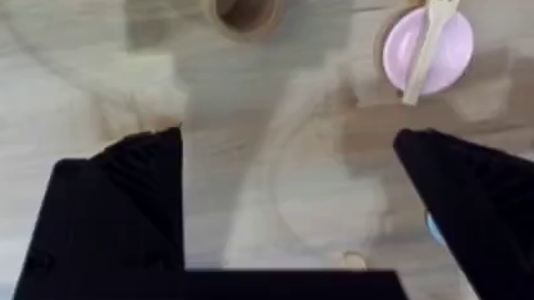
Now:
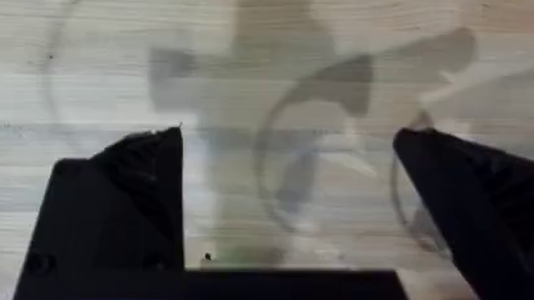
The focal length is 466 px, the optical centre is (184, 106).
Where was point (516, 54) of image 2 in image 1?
[354, 169]
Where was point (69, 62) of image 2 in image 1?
out of view
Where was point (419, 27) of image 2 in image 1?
[265, 161]
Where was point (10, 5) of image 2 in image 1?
out of view
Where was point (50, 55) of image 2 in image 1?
out of view
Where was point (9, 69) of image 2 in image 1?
out of view
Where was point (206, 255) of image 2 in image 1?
out of view
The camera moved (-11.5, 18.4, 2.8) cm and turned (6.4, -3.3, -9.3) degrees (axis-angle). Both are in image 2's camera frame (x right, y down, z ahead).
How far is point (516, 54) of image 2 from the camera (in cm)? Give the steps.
In image 1: (354, 169)
Lens distortion: small
With the camera's turn undone = (354, 169) rotated by (-6.4, 3.3, 9.3) degrees = (372, 255)
Shift in y = 255 - 54 = 201 px
Pixels from centre = 255 - 106 = 149 px
Depth = (focal length * move down - pixels from centre * move ahead) / shift = (466 * 18.4 - 149 * 2.8) / 201 = (8574.4 - 417.2) / 201 = 8157.2 / 201 = 40.6 cm
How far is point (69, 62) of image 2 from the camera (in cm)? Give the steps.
In image 1: out of view, so can't triangulate
Depth by eye ≈ 42.7 cm
